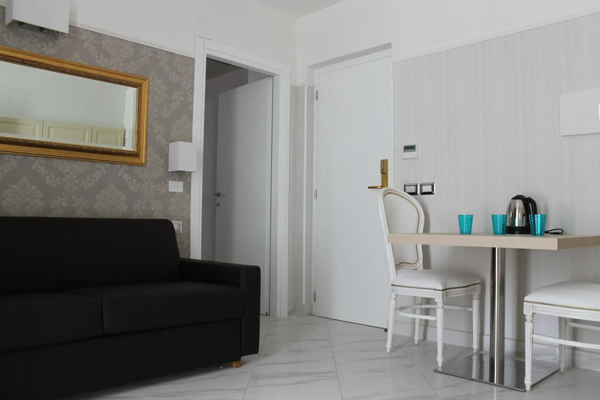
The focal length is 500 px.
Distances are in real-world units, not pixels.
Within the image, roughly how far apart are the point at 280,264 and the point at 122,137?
172 centimetres

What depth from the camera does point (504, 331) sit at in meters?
2.71

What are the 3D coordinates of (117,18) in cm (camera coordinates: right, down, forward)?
(-120, -120, 332)

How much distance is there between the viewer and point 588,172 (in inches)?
113

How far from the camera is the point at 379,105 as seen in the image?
4.02m

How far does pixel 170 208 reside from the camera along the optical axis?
355cm

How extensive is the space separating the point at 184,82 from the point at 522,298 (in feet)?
8.94

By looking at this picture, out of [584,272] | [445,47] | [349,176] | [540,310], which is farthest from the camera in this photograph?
[349,176]

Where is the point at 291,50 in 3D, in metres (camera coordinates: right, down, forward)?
(-0.08, -1.36, 4.56)

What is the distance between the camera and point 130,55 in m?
3.38

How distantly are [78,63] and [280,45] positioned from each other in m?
1.87

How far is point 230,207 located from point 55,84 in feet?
6.98

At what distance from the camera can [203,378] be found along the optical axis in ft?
8.54

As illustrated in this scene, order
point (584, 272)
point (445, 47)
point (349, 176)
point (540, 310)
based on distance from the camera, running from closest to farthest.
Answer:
point (540, 310)
point (584, 272)
point (445, 47)
point (349, 176)

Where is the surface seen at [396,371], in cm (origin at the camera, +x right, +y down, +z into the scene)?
(53, 94, 275)

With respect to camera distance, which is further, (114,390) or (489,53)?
(489,53)

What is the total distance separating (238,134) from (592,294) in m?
3.33

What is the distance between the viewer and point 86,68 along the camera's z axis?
3156mm

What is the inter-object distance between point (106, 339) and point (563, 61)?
9.64ft

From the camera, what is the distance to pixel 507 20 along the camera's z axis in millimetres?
3240

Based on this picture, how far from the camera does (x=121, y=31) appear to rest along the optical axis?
3332 millimetres

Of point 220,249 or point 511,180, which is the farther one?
point 220,249

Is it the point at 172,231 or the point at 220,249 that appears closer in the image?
the point at 172,231
